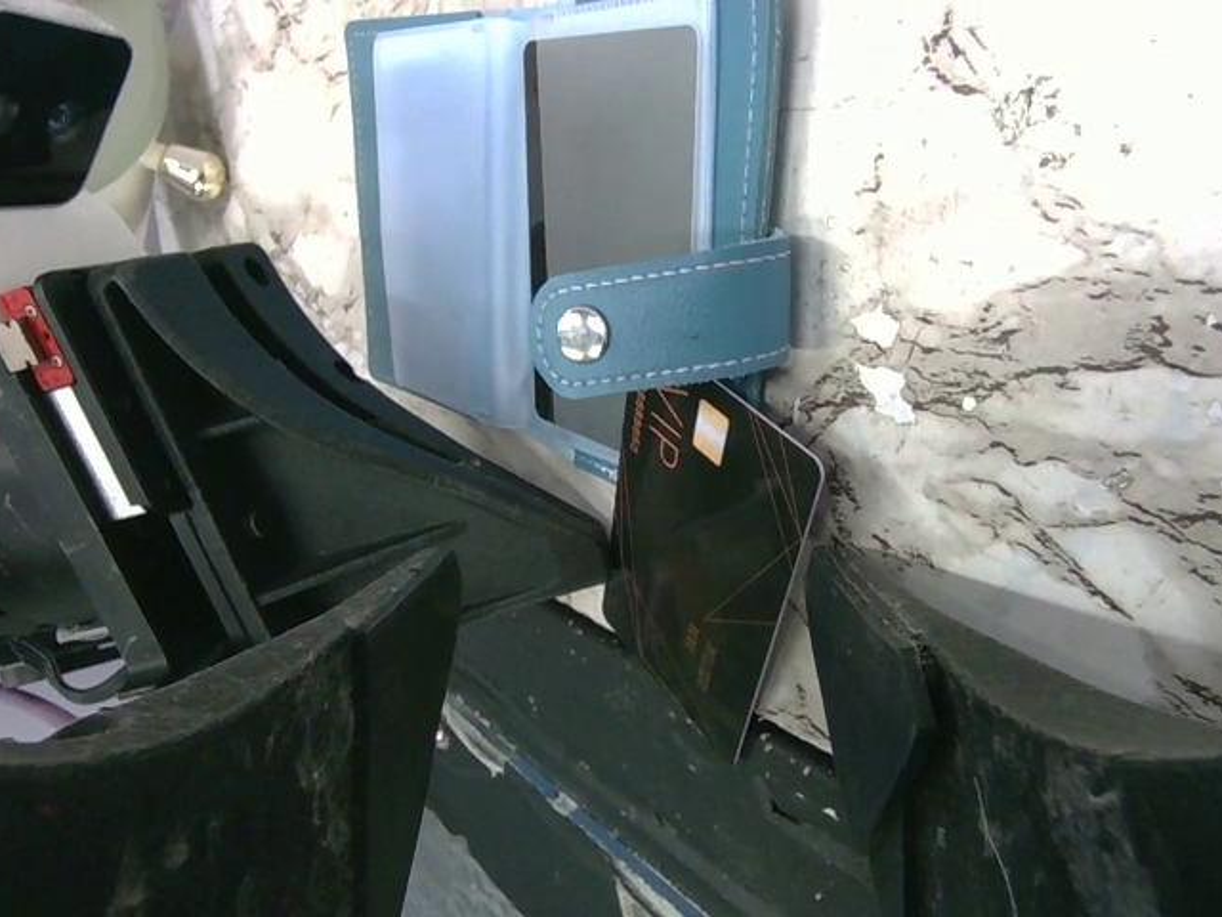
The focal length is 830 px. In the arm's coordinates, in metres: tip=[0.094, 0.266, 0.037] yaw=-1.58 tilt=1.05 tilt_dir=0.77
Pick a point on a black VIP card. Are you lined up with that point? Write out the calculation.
Black VIP card: at (720, 482)
Where the gripper would land, going straight down: (724, 542)
Error right in the picture ~ 0.000 m
Error up in the picture ~ 0.012 m
Picture right, in the arm's axes = (cos(yaw), sin(yaw)) = (cos(-1.58), sin(-1.58)) = (-0.009, -1.000)
Picture up, in the arm's axes = (-sin(yaw), cos(yaw)) = (1.000, -0.009)
Move = error right * picture right + error up * picture up = 0.000 * (-0.009, -1.000) + 0.012 * (1.000, -0.009) = (0.012, 0.000) m
Target = tip + move = (0.094, 0.266) + (0.012, 0.000) = (0.106, 0.266) m
Length of the move = sqrt(0.012**2 + 0.000**2) = 0.012 m
Lined up (within 0.02 m)? 0.012 < 0.02, so yes
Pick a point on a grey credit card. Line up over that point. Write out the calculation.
Grey credit card: at (610, 81)
Where the gripper would land, going straight down: (724, 542)
Error right in the picture ~ -0.028 m
Error up in the picture ~ 0.089 m
Picture right, in the arm's axes = (cos(yaw), sin(yaw)) = (cos(-1.58), sin(-1.58)) = (-0.009, -1.000)
Picture up, in the arm's axes = (-sin(yaw), cos(yaw)) = (1.000, -0.009)
Move = error right * picture right + error up * picture up = -0.028 * (-0.009, -1.000) + 0.089 * (1.000, -0.009) = (0.089, 0.027) m
Target = tip + move = (0.094, 0.266) + (0.089, 0.027) = (0.183, 0.293) m
Length of the move = sqrt(0.089**2 + 0.027**2) = 0.093 m
Lined up to begin with (within 0.02 m)? 0.093 >= 0.02, so no
